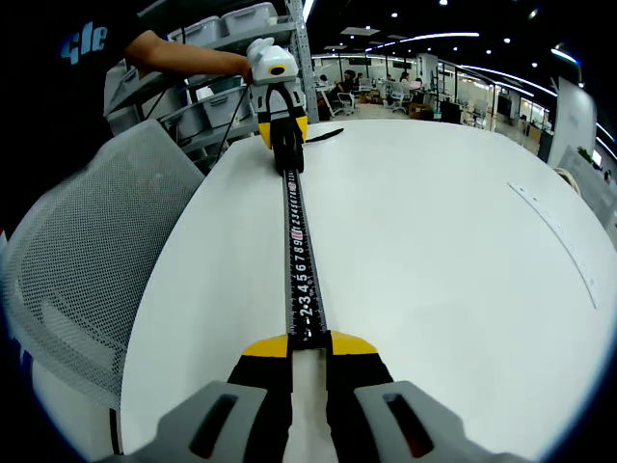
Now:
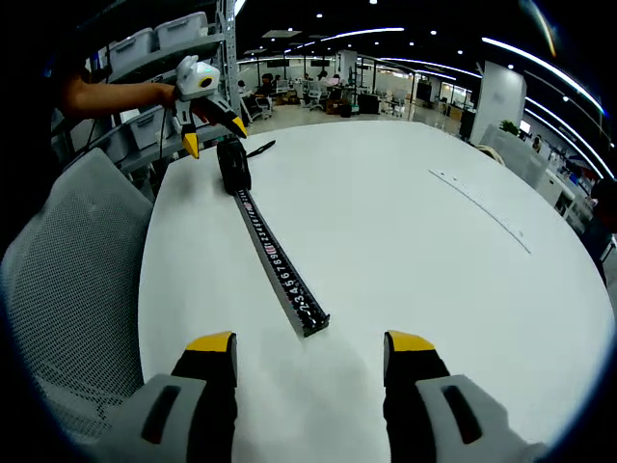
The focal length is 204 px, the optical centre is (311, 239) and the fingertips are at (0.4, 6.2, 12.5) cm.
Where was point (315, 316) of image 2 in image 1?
[314, 328]
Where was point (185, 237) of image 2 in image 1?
[221, 212]
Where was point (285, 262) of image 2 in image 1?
[307, 253]
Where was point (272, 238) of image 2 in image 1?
[304, 223]
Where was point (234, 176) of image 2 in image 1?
[284, 154]
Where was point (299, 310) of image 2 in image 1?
[298, 313]
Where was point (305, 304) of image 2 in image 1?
[308, 308]
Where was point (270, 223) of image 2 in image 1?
[312, 209]
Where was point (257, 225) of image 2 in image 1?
[294, 206]
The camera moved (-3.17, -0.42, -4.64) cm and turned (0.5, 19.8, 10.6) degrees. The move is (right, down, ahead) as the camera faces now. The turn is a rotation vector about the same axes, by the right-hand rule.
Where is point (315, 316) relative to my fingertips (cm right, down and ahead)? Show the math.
Match in image 1: (314, 328)
Lens distortion: small
Corrected for the turn = (314, 328) rotated by (-0.5, -19.8, -10.6) degrees = (259, 339)
Disparity in x = 259 - 315 = -56 px
Pixels from centre = 259 - 311 = -52 px
Depth = (focal length * move right - pixels from centre * move ahead) / disparity = (204 * (-3.17) - (-52) * (-4.64)) / (-56) = (-646.68 - 241.28) / (-56) = -887.96 / (-56) = 15.9 cm
Right of the camera ~ 0.3 cm
Down from the camera ~ 6.3 cm
Offset = (right, down, depth) - fingertips = (0.3, 6.3, 15.9) - (0.4, 6.2, 12.5) = (-0.1, 0.1, 3.4) cm
Between the fingers? no
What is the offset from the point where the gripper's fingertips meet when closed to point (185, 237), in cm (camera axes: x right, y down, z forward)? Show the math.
Match in image 1: (221, 212)
Lens distortion: too large to triangulate
Depth by eye ~ 25.1 cm
Right of the camera ~ -18.0 cm
Down from the camera ~ -0.2 cm
Offset = (right, down, depth) - fingertips = (-18.0, -0.2, 25.1) - (0.4, 6.2, 12.5) = (-18.4, -6.4, 12.6) cm
Between the fingers? no
